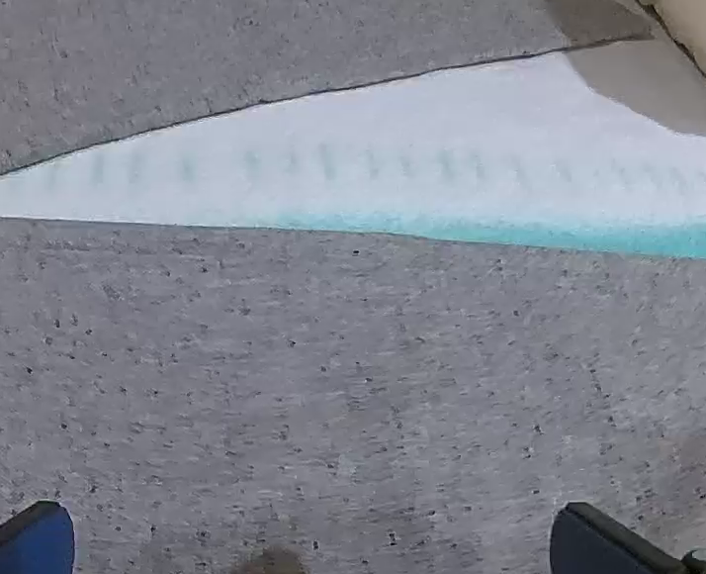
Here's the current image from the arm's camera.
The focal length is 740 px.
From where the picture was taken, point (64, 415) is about 22.9 cm away.
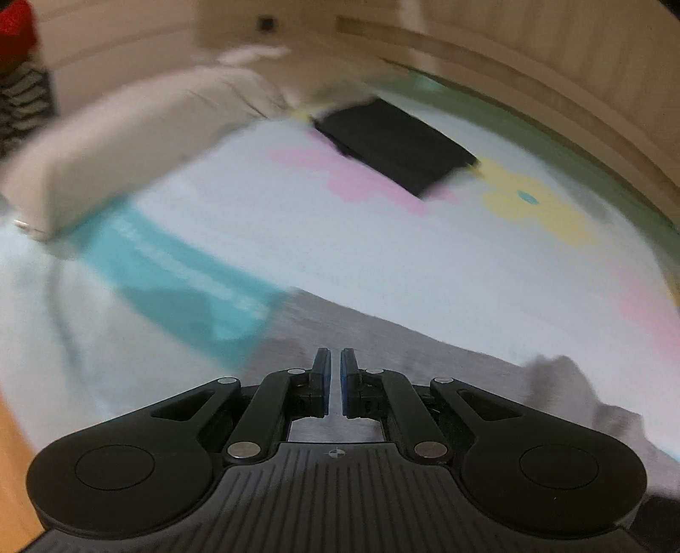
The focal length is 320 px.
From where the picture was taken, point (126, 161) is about 34.2 cm away.
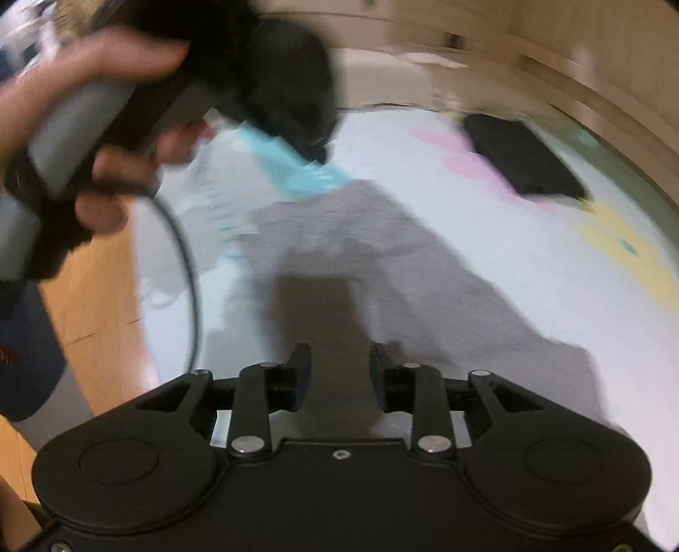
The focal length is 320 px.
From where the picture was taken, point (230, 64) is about 10.8 cm away.
